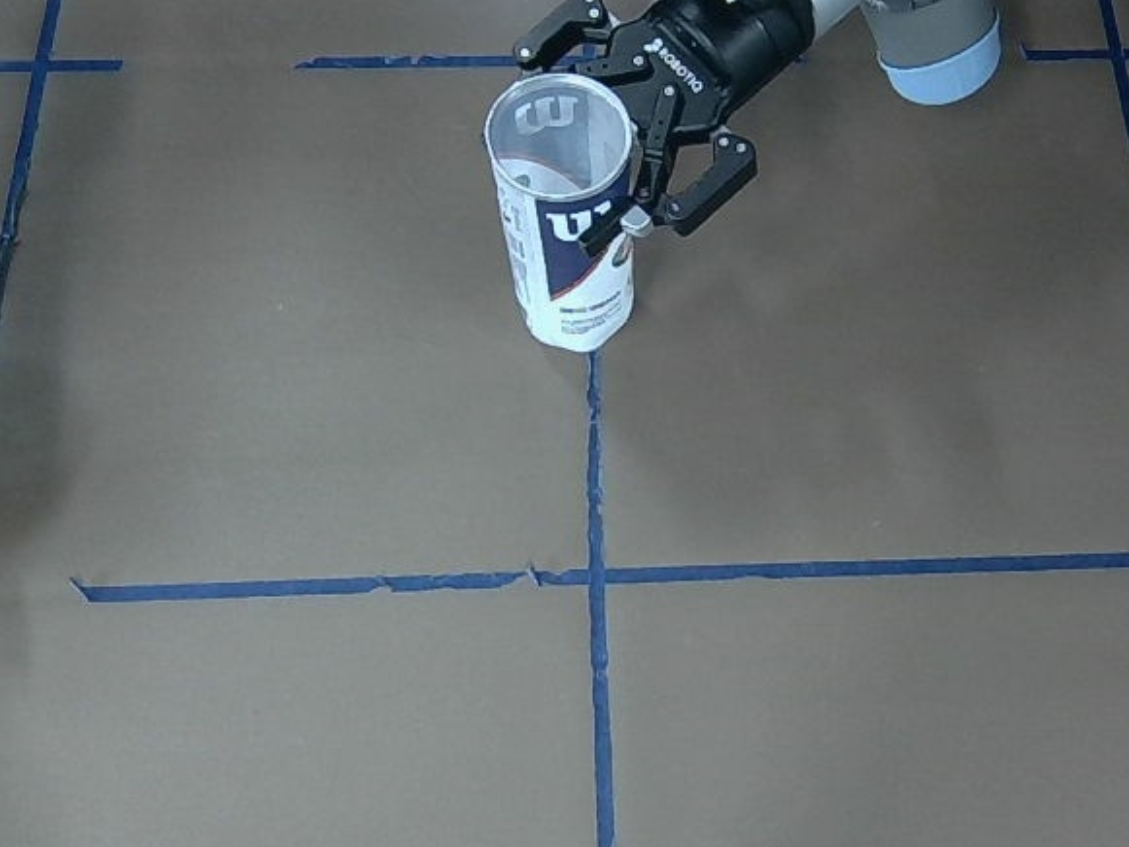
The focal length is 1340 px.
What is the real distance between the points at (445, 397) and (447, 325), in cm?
5.3
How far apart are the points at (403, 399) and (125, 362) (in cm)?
18.3
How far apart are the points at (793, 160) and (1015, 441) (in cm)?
25.9
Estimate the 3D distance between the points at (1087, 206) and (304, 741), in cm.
64.0
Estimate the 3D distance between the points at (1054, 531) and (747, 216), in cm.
30.2
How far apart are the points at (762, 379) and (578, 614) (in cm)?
19.9
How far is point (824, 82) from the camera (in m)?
0.997
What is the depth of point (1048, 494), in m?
0.874
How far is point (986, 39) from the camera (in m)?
0.830
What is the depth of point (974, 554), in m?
0.848
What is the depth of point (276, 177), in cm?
94.0
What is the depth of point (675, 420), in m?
0.880
